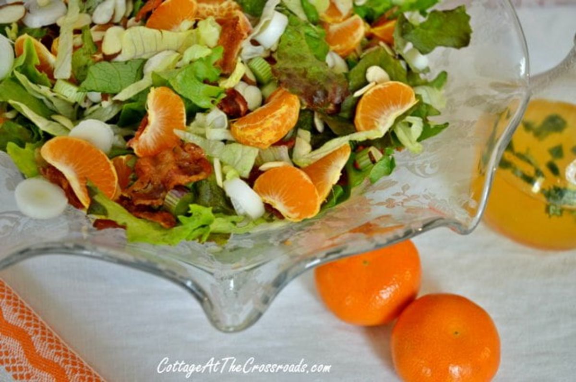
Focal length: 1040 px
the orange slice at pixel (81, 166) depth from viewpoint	50.0 centimetres
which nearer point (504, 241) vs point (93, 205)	point (93, 205)
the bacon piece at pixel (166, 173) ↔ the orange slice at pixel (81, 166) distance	4.1 centimetres
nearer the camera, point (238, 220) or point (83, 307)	point (238, 220)
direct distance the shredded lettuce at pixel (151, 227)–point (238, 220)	4.3 centimetres
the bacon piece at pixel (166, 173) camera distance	50.0 centimetres
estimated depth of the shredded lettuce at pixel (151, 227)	48.7 centimetres
